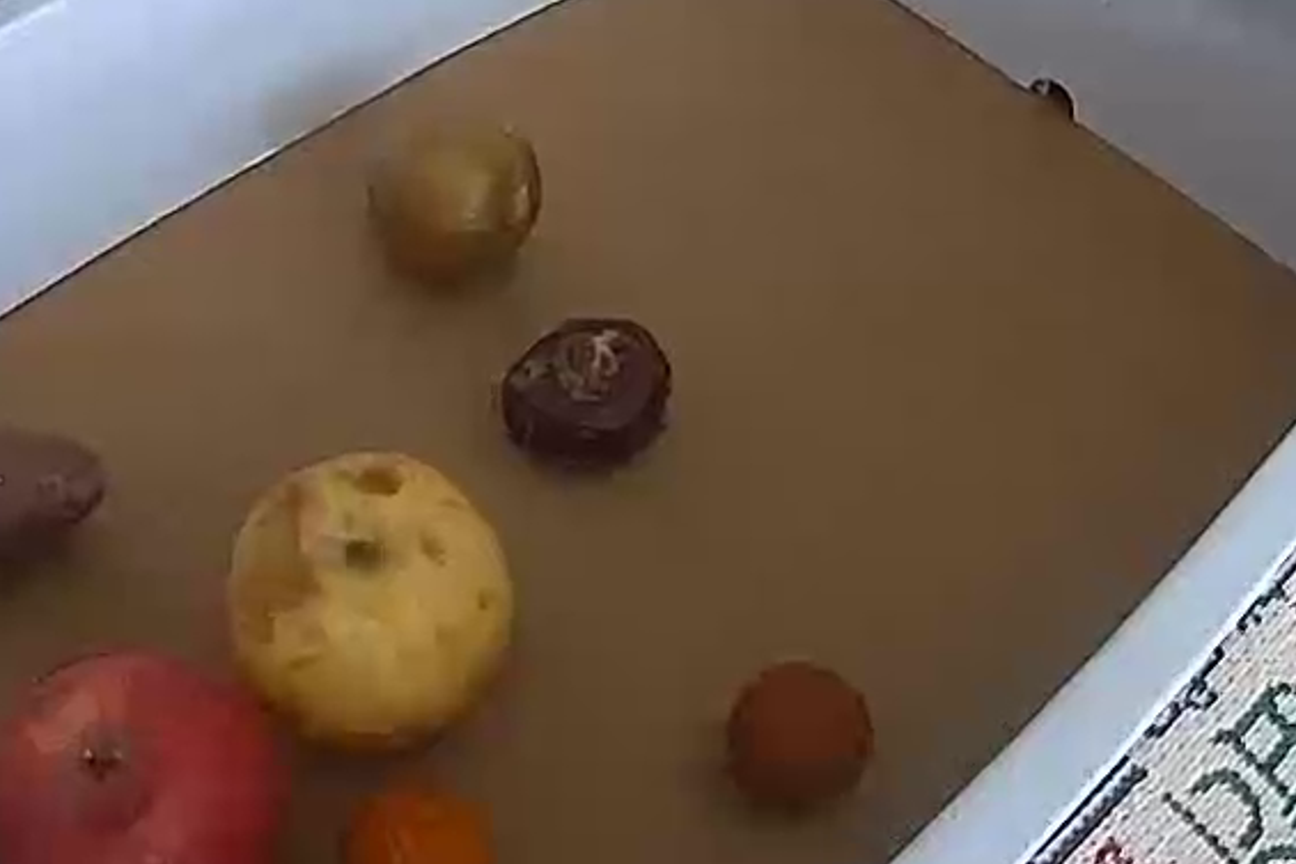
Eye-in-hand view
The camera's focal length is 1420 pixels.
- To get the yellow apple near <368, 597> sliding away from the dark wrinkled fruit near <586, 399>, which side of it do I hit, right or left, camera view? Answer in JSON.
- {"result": "right"}
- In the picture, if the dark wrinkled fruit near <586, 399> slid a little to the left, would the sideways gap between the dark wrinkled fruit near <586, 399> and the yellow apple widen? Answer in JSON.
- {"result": "no"}
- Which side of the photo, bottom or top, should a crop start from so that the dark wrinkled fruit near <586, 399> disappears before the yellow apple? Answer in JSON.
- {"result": "top"}
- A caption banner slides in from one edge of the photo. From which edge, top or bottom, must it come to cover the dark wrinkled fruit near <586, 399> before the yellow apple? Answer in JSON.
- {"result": "top"}
